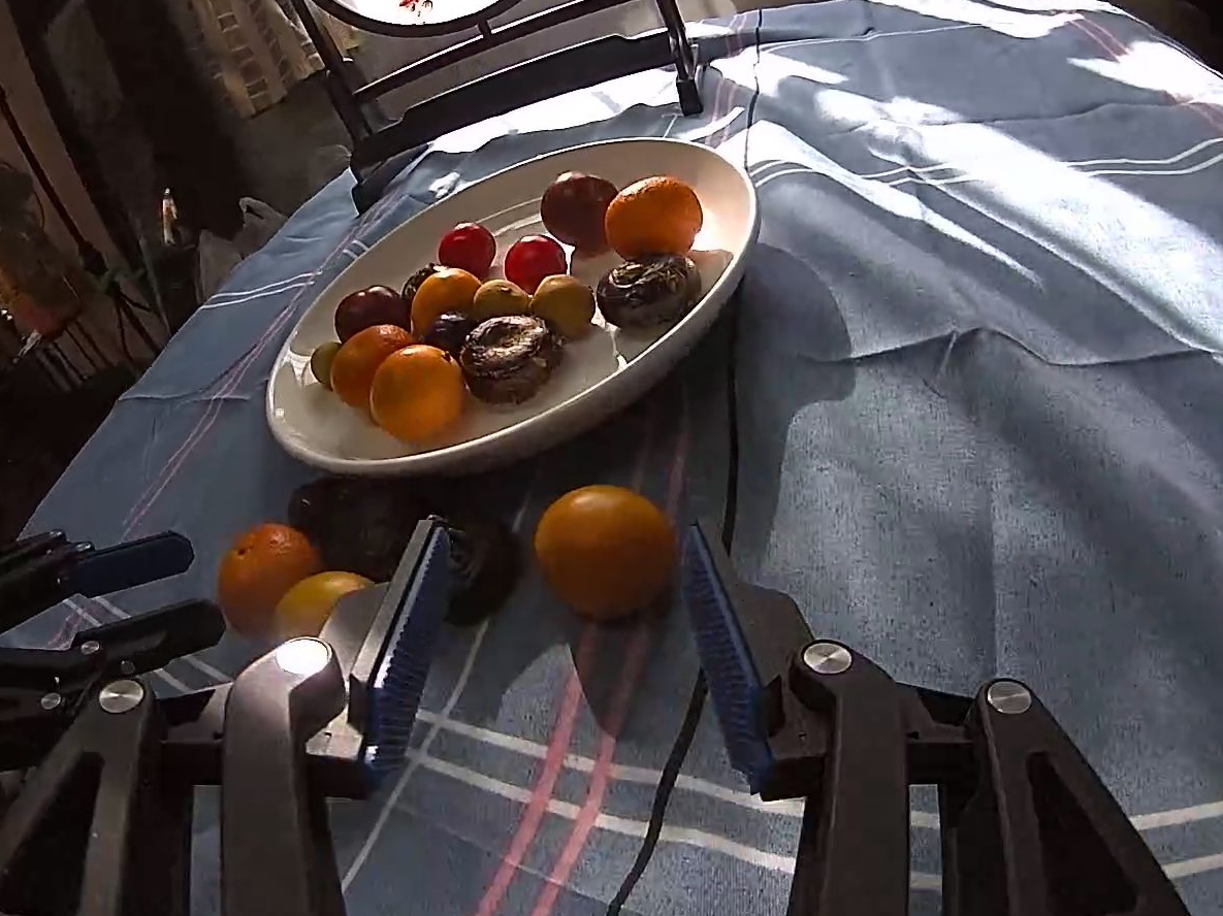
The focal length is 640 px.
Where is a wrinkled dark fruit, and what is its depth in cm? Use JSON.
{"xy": [647, 291], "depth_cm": 24.8}
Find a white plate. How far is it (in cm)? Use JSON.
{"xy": [332, 430], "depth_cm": 28.8}
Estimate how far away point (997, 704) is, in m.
0.06
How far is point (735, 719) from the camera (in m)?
0.08
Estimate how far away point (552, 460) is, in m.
0.23
